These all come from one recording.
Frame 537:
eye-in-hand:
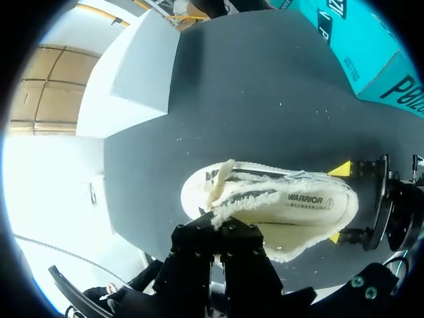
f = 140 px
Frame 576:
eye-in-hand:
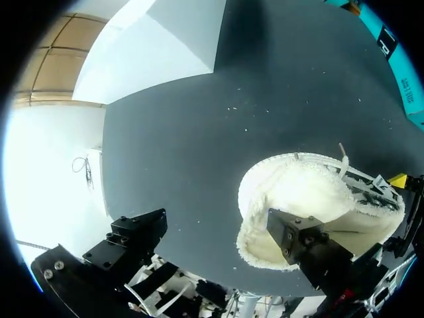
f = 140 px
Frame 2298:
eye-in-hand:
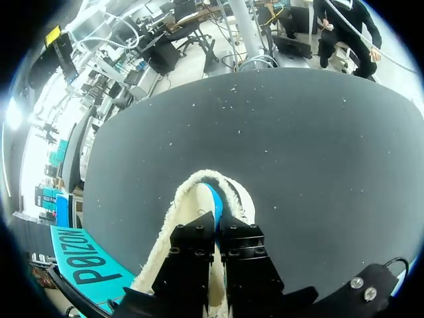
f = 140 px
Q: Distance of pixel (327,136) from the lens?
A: 12.7 centimetres
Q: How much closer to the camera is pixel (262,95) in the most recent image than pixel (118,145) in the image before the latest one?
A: 11.3 centimetres
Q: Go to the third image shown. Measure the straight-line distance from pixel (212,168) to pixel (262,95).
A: 12.2 centimetres
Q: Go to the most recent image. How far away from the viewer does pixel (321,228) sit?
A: 10.6 centimetres
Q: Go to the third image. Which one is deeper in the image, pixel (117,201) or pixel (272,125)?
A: pixel (117,201)
